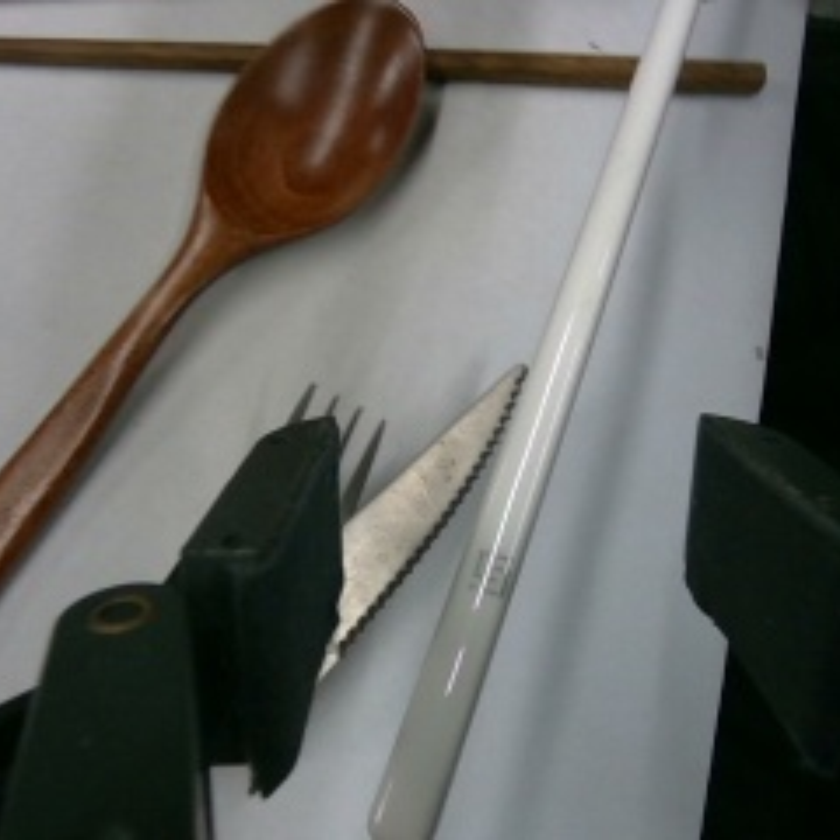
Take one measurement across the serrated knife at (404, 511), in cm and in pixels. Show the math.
True size: about 1.3 cm
Opposite edges: (383, 495), (433, 534)
Size in the image = sqrt((433 - 383)^2 + (534 - 495)^2) = 63 px
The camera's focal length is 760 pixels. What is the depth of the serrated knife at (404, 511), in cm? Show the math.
Distance = focal length * true size / size in the image = 760 * 1.3 / 63 = 15.7 cm
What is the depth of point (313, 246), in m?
0.182
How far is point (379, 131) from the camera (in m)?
0.172
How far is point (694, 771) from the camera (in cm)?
16.5
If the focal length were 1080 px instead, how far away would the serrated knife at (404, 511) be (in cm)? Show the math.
Distance = focal length * true size / size in the image = 1080 * 1.3 / 63 = 22.3 cm
